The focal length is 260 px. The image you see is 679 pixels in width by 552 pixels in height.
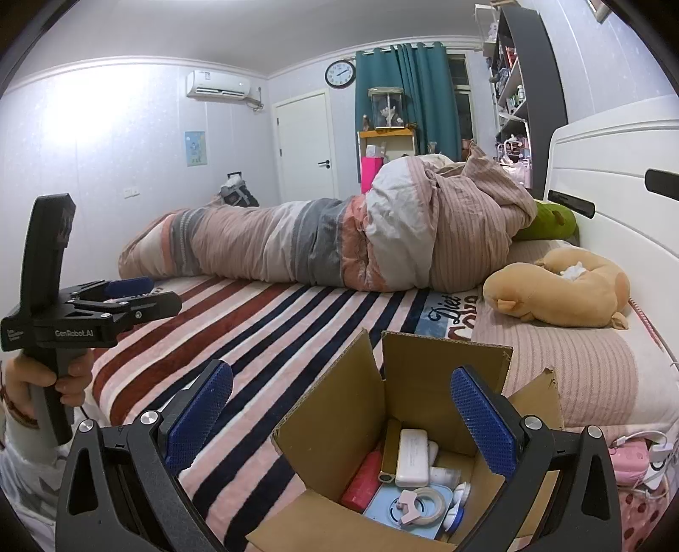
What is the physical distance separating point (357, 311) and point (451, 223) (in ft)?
1.02

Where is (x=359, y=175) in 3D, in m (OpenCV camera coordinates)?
(0.253, -1.403, 2.976)

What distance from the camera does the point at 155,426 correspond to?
0.06 m

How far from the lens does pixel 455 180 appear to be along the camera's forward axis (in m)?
0.58

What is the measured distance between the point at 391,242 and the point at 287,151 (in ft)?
10.78

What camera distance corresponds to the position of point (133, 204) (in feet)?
5.77

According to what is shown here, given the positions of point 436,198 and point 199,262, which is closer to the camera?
point 436,198

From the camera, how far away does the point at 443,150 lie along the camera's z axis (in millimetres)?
2320

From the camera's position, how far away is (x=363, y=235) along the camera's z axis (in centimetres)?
68.6

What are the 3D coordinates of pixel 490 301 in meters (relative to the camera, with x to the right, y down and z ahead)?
(0.278, 0.020, 0.421)

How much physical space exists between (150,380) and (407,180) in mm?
731

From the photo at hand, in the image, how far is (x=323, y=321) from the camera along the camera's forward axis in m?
0.61

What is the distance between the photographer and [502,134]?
5.677ft

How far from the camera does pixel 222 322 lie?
0.63 m

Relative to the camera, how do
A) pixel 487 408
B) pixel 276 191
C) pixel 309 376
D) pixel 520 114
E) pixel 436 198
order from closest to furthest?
pixel 487 408 < pixel 309 376 < pixel 436 198 < pixel 520 114 < pixel 276 191

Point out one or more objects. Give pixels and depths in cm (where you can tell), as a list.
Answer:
- striped blanket [272, 323]: 62.5 cm
- red cylinder [363, 476]: 23.7 cm
- white power bank [412, 457]: 23.5 cm
- tan plush toy [565, 293]
- open cardboard box [340, 429]: 21.7 cm

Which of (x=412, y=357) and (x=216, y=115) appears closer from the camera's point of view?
(x=412, y=357)

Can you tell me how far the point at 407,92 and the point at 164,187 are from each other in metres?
2.73
